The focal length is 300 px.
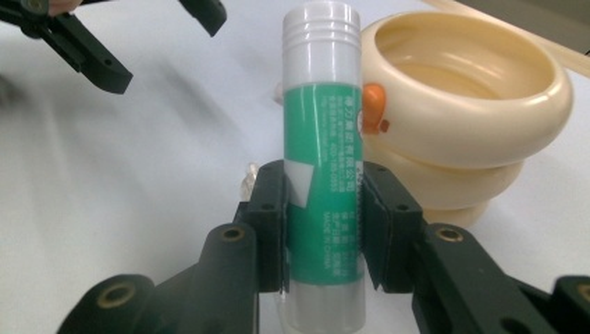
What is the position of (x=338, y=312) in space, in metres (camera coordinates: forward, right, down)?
(0.077, 0.011, 0.037)

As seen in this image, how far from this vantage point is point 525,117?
11.3 cm

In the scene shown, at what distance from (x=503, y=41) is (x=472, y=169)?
7.7 cm

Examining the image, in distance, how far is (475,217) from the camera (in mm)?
169

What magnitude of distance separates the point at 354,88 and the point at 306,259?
46mm

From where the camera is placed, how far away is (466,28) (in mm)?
164

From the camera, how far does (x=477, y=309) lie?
0.046 m

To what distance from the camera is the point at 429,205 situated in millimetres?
150

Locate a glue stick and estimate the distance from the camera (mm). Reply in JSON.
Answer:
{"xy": [322, 139], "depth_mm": 76}

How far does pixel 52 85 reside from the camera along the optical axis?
10.70 inches

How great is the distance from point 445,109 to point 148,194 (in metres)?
0.181

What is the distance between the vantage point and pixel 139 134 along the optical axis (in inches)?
9.28

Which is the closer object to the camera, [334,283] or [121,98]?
[334,283]

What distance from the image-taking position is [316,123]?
0.252ft

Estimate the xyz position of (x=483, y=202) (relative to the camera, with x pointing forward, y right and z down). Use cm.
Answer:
(16.7, 10.5, 2.0)

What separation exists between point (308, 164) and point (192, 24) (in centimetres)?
35.2

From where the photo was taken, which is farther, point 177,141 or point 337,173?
point 177,141

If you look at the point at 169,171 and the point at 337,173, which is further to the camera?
the point at 169,171
